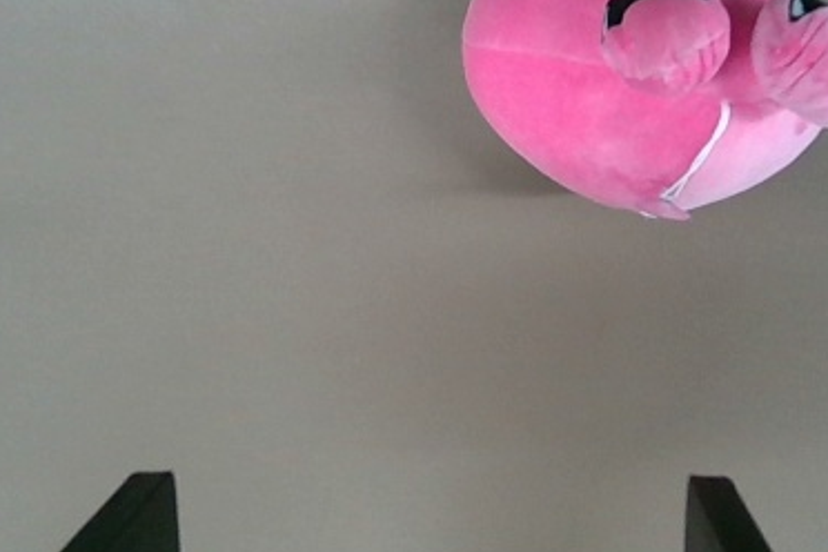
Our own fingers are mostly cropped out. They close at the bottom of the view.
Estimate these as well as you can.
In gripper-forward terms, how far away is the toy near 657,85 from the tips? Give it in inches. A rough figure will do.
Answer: 7in
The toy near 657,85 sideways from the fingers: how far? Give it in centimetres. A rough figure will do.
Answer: 8cm right
